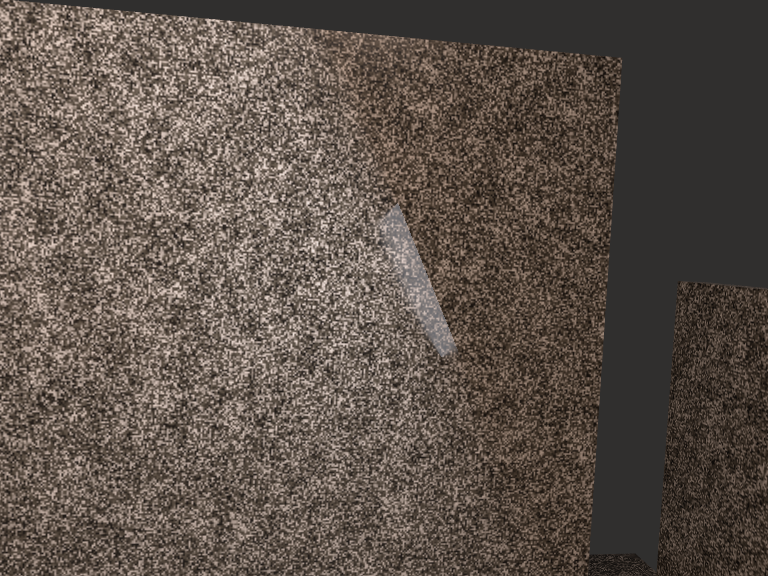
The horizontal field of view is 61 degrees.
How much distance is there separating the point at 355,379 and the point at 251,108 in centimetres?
79.2

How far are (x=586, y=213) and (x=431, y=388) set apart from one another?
68.1 cm

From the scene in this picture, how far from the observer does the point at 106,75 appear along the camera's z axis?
169.7cm

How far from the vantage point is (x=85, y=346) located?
1.74 meters

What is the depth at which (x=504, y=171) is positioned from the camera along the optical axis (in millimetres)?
1871

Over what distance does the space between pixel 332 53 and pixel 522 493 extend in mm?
1370

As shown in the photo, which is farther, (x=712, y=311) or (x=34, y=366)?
(x=712, y=311)

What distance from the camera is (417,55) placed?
1.81 m

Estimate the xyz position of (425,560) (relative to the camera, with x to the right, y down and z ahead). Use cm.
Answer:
(12.1, 79.5, 191.5)

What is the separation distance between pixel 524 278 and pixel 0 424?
57.98 inches

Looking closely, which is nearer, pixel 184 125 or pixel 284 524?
pixel 184 125

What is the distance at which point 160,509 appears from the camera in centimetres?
179.3

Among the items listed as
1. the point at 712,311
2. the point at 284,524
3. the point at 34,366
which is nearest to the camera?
the point at 34,366

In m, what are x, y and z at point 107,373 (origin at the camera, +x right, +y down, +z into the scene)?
(-0.736, 0.228, 1.748)

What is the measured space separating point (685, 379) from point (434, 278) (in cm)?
106.0

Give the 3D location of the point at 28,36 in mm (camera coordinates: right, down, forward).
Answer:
(-901, -637, 1664)

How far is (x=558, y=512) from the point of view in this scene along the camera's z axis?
6.453 feet

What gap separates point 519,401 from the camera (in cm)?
192.5

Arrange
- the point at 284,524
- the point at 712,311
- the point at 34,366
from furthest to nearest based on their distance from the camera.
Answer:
1. the point at 712,311
2. the point at 284,524
3. the point at 34,366

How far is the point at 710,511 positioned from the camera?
2131 mm

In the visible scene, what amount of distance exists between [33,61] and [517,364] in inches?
60.22

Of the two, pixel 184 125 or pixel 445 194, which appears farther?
pixel 445 194

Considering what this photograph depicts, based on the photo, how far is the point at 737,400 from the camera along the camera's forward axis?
2.02 meters
